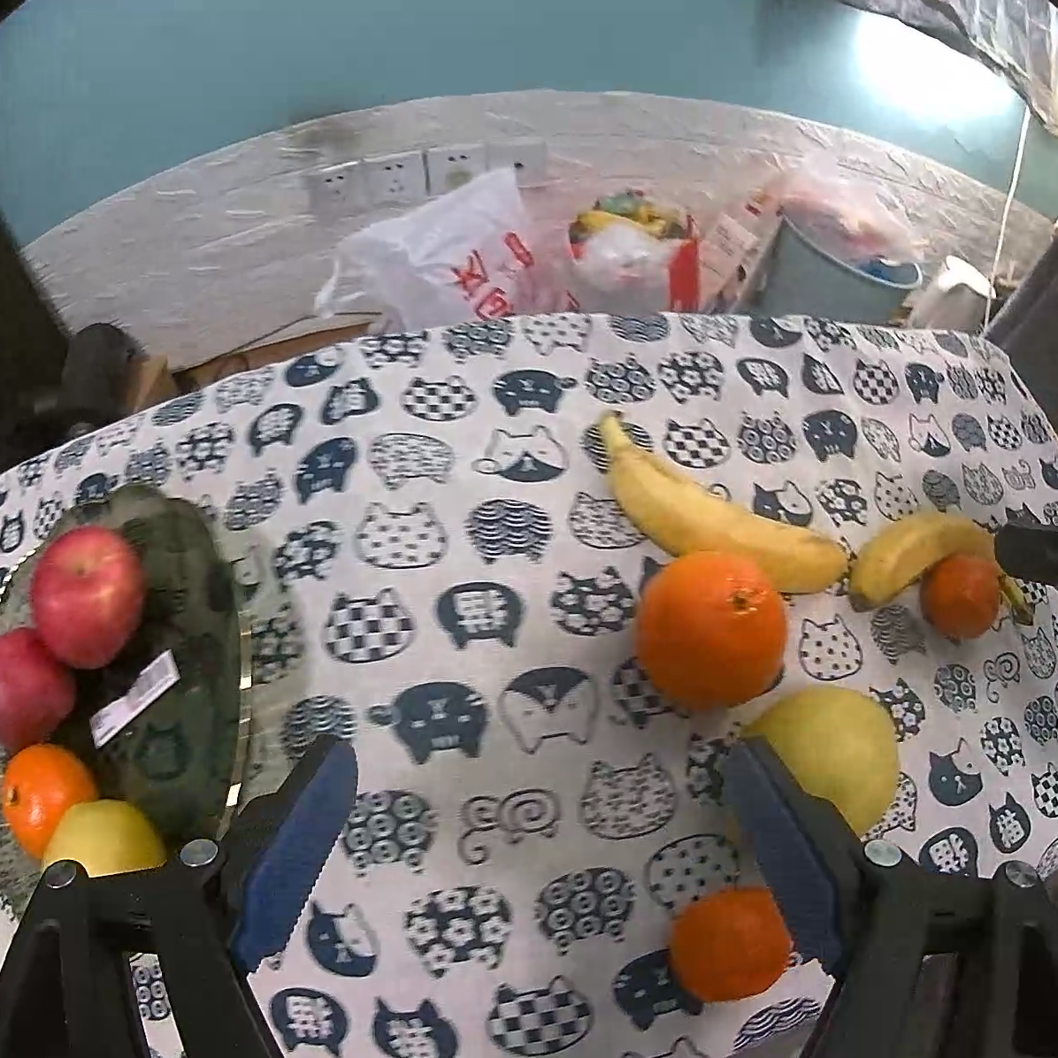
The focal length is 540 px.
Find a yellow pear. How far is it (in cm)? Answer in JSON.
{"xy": [831, 754], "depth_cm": 17.0}
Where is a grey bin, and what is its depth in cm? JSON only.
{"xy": [835, 280], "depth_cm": 58.4}
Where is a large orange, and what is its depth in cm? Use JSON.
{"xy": [711, 630], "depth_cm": 19.9}
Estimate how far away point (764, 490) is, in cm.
29.3
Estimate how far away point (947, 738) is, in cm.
22.6
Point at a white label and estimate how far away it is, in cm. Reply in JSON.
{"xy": [134, 709], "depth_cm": 23.1}
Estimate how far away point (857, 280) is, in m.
0.561
